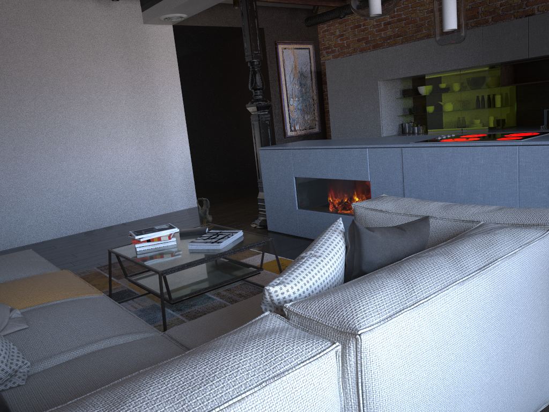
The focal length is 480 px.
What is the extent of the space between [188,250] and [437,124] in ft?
14.1

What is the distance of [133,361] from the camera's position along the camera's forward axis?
5.03 feet

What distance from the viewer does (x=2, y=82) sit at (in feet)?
16.6

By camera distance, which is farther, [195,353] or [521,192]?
[521,192]

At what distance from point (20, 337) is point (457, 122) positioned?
17.5 ft

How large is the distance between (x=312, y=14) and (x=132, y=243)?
599 centimetres

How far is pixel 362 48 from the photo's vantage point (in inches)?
281

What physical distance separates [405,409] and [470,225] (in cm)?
103

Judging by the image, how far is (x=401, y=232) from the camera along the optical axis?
5.33ft

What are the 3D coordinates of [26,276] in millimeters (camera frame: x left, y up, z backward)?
(1468, -398, -2809)

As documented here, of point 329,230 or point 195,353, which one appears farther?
point 329,230

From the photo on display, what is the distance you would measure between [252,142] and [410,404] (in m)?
6.97

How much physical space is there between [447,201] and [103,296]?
2.17 meters

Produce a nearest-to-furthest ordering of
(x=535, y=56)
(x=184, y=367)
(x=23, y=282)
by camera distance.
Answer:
(x=184, y=367)
(x=23, y=282)
(x=535, y=56)

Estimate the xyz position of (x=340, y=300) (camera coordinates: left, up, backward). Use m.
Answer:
(-0.16, -0.23, -1.18)

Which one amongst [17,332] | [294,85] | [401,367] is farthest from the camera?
[294,85]

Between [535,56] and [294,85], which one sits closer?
[535,56]

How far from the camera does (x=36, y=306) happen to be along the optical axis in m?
2.13

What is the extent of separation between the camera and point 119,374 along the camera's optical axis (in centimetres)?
145

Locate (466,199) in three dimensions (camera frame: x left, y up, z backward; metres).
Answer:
(-1.21, 0.06, -3.00)

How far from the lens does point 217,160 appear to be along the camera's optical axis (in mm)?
8882

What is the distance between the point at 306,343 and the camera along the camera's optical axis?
1.01 m

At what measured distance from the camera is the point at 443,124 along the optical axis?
19.4 ft
